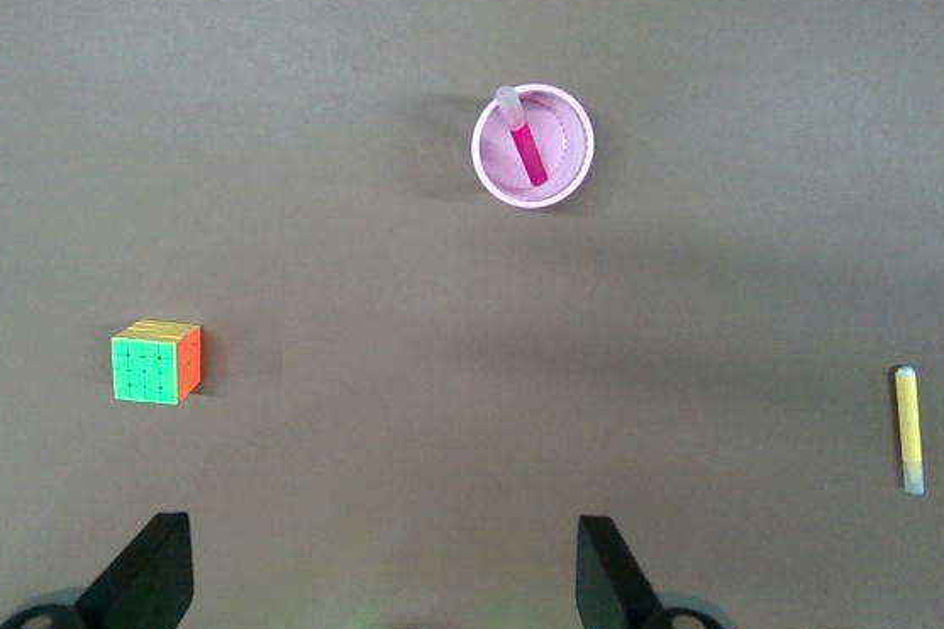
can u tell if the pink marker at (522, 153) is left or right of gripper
Looks like right.
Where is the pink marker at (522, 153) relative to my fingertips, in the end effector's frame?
Shift 0.088 m right, 0.153 m up and 0.374 m forward.
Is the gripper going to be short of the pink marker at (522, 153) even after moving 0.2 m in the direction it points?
yes
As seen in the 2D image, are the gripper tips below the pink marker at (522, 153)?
Yes.
